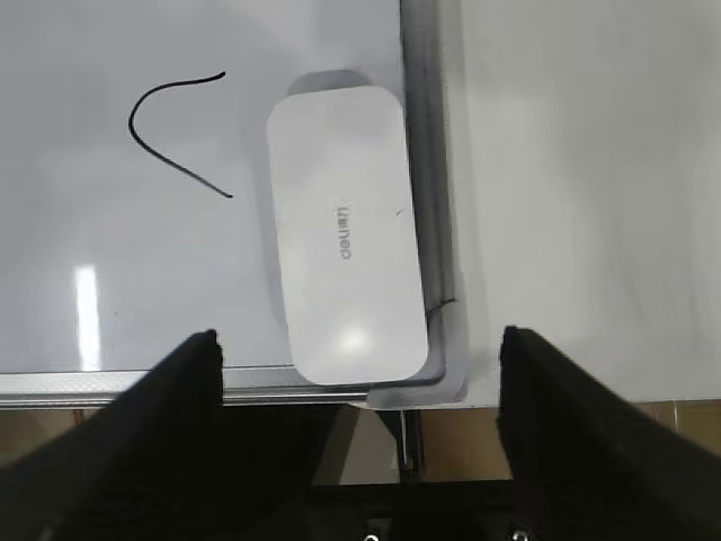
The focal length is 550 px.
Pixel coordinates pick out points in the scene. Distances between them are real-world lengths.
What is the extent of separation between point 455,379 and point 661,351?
0.10 m

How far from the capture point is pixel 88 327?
283 mm

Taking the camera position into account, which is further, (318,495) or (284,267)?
(318,495)

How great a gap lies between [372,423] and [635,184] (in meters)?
0.17

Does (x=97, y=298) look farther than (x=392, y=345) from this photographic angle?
Yes

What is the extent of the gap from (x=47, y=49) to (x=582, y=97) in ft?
0.88

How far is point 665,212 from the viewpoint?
0.846 feet

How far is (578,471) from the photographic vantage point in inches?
3.24

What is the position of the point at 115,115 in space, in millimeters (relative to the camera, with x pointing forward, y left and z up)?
(282, 125, 68)

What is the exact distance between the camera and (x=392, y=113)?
238mm

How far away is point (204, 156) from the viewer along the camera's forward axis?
0.908 ft

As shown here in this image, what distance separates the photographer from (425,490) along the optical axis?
28.5 centimetres

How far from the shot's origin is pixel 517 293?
10.45 inches

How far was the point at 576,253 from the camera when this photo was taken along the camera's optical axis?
0.860 ft

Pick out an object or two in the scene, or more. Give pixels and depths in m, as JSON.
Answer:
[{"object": "eraser", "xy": [346, 231], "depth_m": 0.235}, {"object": "blackboard", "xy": [68, 135], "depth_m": 0.285}]

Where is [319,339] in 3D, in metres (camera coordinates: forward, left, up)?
(0.240, 0.019, -0.039)

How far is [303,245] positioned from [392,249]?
0.126 feet
